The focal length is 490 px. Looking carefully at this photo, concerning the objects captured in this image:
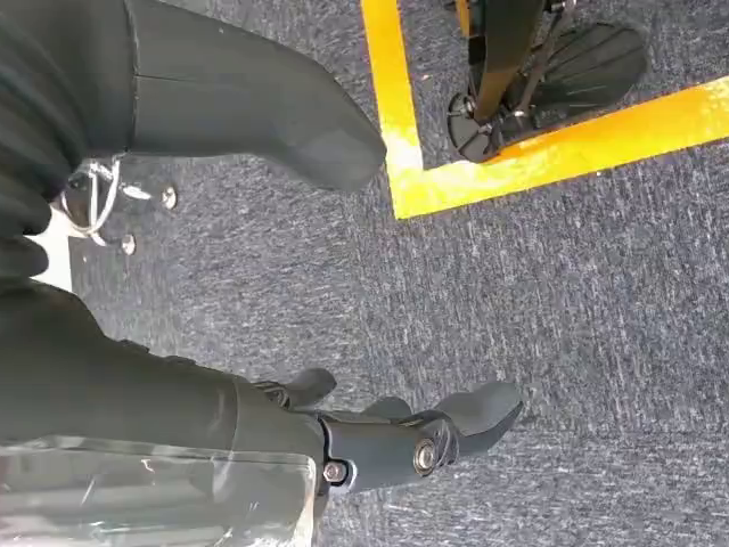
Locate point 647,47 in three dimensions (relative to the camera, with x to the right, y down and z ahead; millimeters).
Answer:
(300, -240, 506)

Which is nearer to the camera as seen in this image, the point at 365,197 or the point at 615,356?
the point at 615,356

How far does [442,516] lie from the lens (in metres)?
0.687

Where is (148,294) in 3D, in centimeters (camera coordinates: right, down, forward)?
(-47.5, 4.7, 110.9)

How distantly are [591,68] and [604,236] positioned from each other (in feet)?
0.608

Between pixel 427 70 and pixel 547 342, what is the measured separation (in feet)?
1.300

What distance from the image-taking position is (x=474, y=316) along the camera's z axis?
64.5 cm

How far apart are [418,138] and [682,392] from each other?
449mm

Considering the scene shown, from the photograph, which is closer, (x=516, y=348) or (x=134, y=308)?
(x=516, y=348)

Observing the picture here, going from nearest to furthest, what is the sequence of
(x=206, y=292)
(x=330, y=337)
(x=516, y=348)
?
(x=516, y=348), (x=330, y=337), (x=206, y=292)

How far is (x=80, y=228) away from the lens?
117.1cm

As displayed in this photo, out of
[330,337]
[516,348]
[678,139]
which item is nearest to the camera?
[678,139]

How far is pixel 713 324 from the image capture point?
486 millimetres

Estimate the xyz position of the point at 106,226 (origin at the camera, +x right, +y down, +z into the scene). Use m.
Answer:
(-0.611, -0.112, 1.195)

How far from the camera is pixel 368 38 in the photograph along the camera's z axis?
2.390 ft

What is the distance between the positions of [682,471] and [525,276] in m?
0.270

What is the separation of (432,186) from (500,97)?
0.189 m

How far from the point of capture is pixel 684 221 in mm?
497

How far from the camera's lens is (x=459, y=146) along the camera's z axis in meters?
0.627

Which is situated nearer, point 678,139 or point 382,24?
point 678,139

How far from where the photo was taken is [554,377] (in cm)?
58.6

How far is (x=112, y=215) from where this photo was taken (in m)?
1.181

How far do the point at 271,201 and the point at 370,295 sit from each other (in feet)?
0.863
